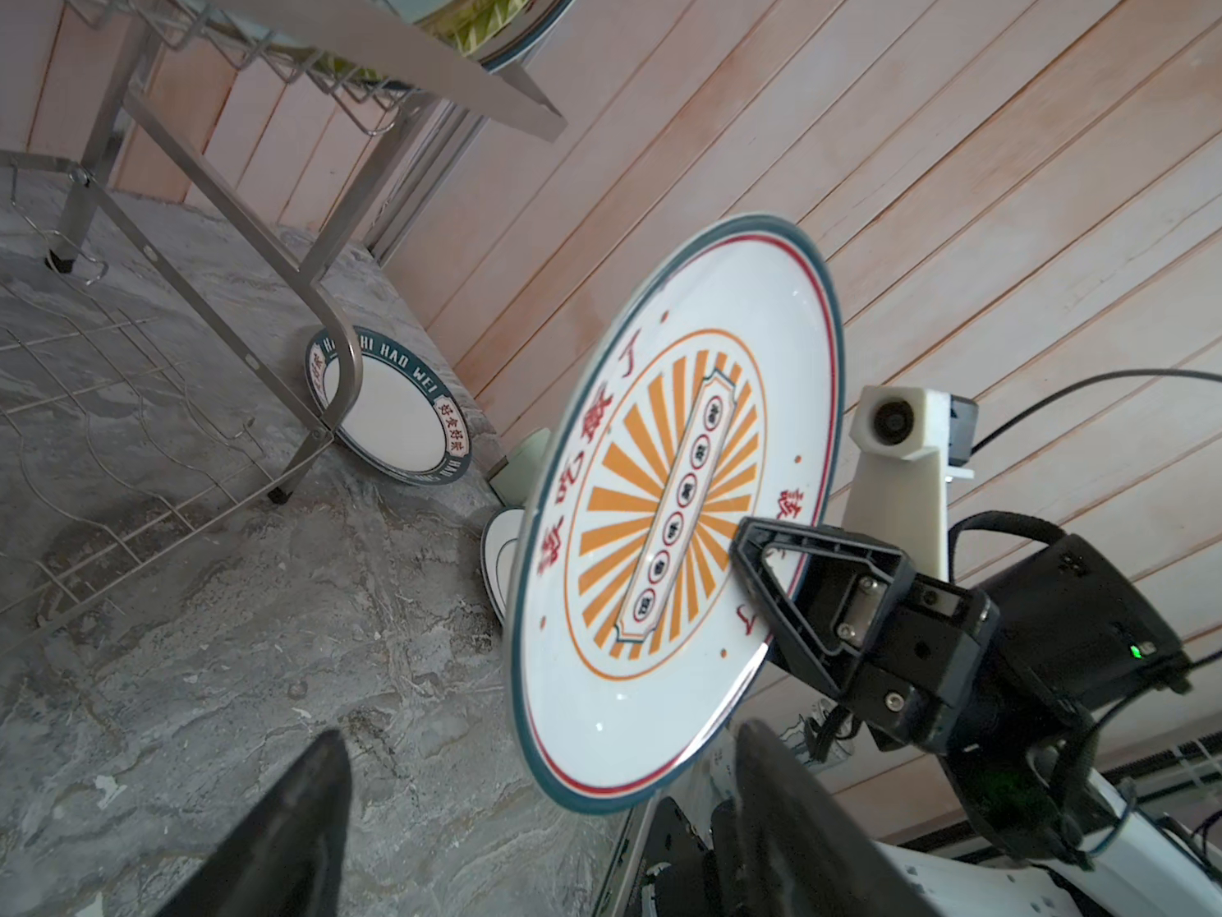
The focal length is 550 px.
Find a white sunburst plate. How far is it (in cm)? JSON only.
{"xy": [698, 439], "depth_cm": 18.0}
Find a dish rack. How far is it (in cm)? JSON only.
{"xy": [19, 432], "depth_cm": 33.4}
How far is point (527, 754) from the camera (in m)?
0.141
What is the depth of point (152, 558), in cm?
34.0
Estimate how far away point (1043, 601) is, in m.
0.265
